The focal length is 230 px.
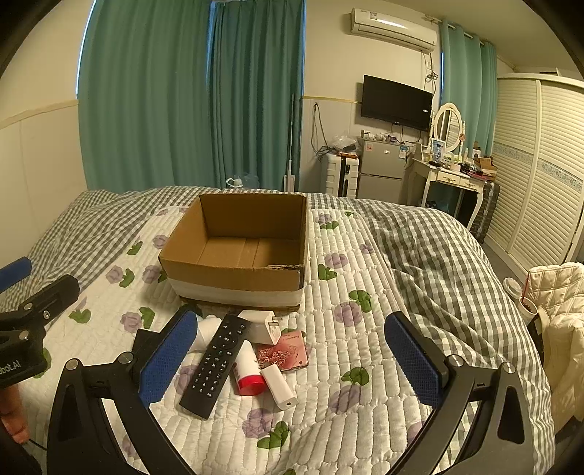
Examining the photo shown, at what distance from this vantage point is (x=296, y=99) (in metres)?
1.868

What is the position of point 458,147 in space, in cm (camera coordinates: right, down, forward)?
(175.9, -103.7, 171.9)

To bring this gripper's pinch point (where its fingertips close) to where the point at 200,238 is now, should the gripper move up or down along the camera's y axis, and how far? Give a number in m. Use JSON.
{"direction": "up", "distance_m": 0.052}

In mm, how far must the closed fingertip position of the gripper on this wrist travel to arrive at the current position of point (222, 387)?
185

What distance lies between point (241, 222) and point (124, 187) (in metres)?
1.110

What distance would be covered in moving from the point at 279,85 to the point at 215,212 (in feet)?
6.674

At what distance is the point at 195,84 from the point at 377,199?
196.2 cm

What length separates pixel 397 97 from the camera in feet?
5.352

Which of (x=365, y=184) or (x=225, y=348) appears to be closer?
(x=225, y=348)

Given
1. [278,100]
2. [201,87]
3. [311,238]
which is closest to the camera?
[311,238]

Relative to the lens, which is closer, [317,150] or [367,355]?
[367,355]

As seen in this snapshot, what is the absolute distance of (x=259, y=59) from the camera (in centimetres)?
166.3

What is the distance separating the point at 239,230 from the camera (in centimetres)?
47.8

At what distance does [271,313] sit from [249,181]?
73.35 inches

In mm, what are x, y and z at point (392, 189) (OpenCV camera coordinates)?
(896, -498, 1818)

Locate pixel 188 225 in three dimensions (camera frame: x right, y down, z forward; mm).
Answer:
(-193, -38, 387)

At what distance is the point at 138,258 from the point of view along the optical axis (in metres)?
0.404

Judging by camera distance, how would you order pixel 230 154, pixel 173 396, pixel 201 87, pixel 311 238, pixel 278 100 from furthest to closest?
pixel 230 154 > pixel 278 100 > pixel 201 87 > pixel 311 238 > pixel 173 396

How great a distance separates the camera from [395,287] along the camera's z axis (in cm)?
32.7

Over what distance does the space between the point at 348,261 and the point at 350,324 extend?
14.0 cm

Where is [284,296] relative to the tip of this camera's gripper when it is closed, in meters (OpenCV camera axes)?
(-0.012, 0.039, 0.198)

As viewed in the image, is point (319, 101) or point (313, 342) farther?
point (319, 101)

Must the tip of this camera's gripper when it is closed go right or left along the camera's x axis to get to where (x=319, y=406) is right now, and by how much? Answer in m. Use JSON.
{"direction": "right", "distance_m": 0.031}

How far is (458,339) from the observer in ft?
0.684

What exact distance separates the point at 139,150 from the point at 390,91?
214.6 centimetres

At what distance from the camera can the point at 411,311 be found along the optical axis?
0.285 meters

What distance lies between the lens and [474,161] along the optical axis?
166.3 centimetres
